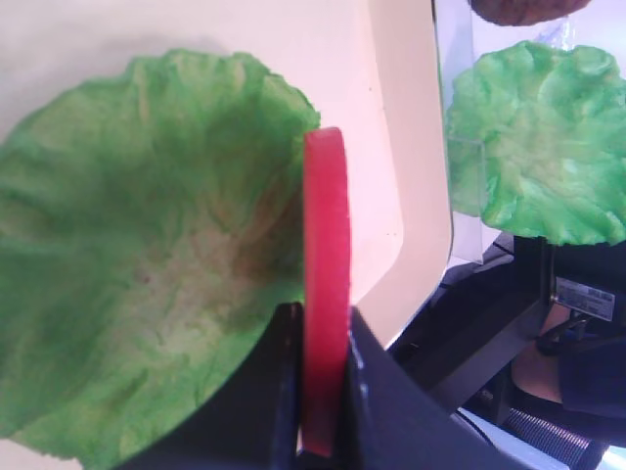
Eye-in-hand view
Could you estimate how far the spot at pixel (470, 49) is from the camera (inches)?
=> 10.2 inches
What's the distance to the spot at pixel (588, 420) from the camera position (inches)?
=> 31.3 inches
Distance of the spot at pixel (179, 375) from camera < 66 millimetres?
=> no
